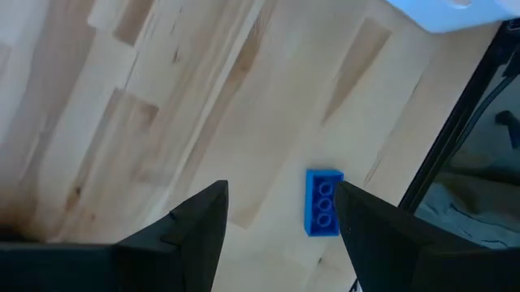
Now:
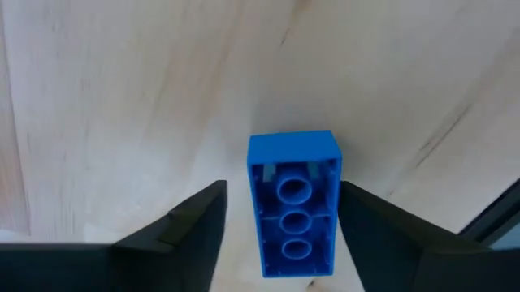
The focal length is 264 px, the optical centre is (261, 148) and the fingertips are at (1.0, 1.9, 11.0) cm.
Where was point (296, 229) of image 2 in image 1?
[325, 208]
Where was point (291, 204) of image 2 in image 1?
[324, 195]
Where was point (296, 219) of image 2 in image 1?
[325, 203]
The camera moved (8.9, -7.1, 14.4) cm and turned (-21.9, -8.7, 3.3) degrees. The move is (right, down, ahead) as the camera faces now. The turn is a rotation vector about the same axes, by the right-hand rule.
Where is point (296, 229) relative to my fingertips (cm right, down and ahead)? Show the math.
In image 1: (325, 208)
Lens distortion: small
Without the rotation = (325, 208) rotated by (21.9, 8.7, -3.3) degrees = (369, 101)
Shift in y = 101 - 229 = -128 px
Pixels from centre = 101 - 148 = -47 px
Depth = (focal length * move down - pixels from centre * move ahead) / shift = (264 * (-7.1) - (-47) * 14.4) / (-128) = (-1874.4 - (-676.8)) / (-128) = -1197.6 / (-128) = 9.4 cm
Right of the camera = (x - centre x) * depth / focal length = (296 - 261) * 9.4 / 264 = 1.2 cm
Down from the camera = (y - centre y) * depth / focal length = (229 - 148) * 9.4 / 264 = 2.9 cm
Offset = (right, down, depth) - fingertips = (1.2, 2.9, 9.4) - (1.0, 1.9, 11.0) = (0.2, 1.0, -1.6) cm
Is that point where the fingertips would close? yes
